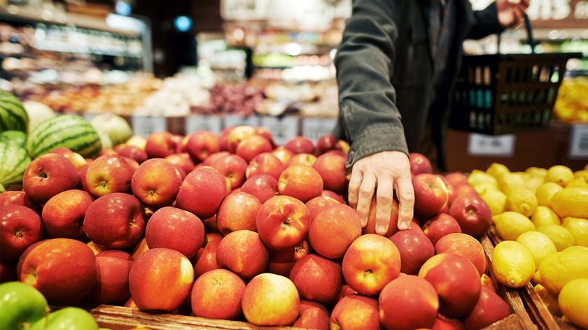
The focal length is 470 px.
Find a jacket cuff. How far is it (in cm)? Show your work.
Location: (376, 142)
Opposite edges: (347, 154), (403, 132)
Size in pixels = sqrt((403 - 347)^2 + (154 - 132)^2) = 60 px
Physical size ≈ 9.9 cm
Depth = focal length * physical size / size in pixels = 470 * 9.9 / 60 = 77.5 cm
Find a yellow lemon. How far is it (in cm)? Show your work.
Location: (512, 264)
Opposite edges: (501, 242), (523, 286)
Size in pixels = sqrt((523 - 501)^2 + (286 - 242)^2) = 49 px
Physical size ≈ 7.3 cm
Depth = focal length * physical size / size in pixels = 470 * 7.3 / 49 = 70.0 cm
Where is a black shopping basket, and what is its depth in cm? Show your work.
Location: (507, 91)
Opposite edges: (451, 115), (581, 54)
Size in pixels = sqrt((581 - 451)^2 + (115 - 54)^2) = 144 px
Physical size ≈ 35.9 cm
Depth = focal length * physical size / size in pixels = 470 * 35.9 / 144 = 117.2 cm
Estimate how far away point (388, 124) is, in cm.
78.4
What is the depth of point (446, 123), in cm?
131.8
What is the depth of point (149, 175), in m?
0.728
